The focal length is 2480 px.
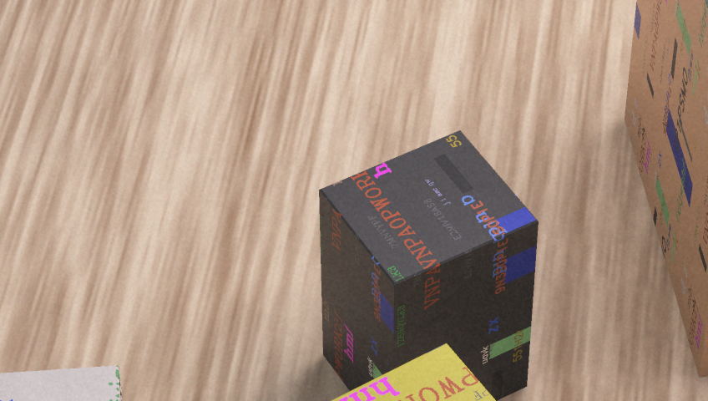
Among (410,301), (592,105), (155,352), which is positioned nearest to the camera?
(410,301)

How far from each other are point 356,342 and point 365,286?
0.163 ft

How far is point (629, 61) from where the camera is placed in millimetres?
1347

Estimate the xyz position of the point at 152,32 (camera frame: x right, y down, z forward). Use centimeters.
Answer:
(-11.1, -9.3, 136.5)

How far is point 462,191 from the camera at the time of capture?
1.118 m

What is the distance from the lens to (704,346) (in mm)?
1178

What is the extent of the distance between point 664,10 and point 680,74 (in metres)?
0.038

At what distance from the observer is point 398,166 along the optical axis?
1.129 metres

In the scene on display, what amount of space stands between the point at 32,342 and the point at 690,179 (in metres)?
0.329

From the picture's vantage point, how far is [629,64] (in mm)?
1345

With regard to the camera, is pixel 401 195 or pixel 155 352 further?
pixel 155 352

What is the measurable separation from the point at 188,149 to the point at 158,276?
8.9 centimetres

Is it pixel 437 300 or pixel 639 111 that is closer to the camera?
pixel 437 300

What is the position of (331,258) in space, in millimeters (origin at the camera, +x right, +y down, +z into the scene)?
(-11, 27, 1141)

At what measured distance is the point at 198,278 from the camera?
1.241 meters

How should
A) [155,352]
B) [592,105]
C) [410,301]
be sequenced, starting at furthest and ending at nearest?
[592,105]
[155,352]
[410,301]

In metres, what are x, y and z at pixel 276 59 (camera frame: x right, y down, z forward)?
(-0.042, -0.077, 1.350)

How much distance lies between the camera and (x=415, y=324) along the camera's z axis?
3.637 feet

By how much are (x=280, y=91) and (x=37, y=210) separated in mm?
150

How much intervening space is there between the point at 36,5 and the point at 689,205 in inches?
16.08

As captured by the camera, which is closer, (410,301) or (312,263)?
(410,301)

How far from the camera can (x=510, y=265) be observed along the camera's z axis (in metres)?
1.117

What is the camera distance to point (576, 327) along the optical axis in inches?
47.94
